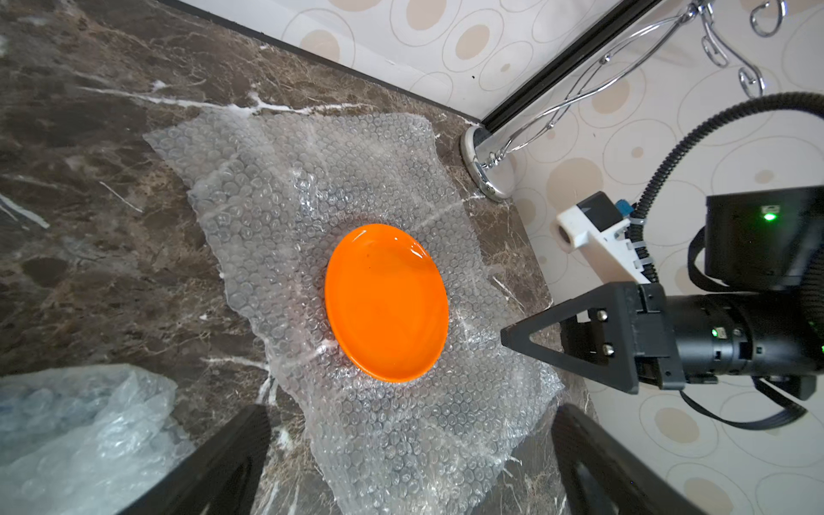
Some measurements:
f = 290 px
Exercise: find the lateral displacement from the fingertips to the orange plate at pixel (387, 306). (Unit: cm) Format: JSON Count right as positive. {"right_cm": -2.2}
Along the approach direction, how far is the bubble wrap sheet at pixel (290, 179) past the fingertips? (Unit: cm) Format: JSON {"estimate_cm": 22.1}
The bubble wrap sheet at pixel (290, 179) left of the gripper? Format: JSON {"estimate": true}
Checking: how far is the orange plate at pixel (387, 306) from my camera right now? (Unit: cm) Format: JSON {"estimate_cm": 30.7}
